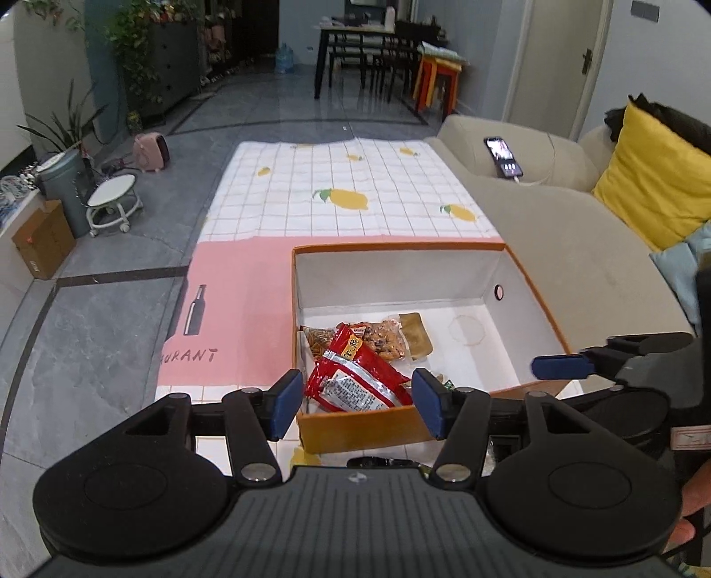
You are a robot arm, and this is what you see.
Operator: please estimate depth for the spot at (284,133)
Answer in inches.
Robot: 81.1 inches.
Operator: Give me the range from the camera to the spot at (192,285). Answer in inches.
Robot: 19.2 inches.
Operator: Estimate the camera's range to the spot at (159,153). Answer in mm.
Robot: 1531 millimetres.
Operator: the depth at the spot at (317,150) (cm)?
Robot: 85.9 centimetres.
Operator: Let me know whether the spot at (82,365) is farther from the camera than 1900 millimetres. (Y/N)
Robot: N.
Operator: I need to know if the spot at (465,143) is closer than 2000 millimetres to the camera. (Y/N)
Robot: Y.
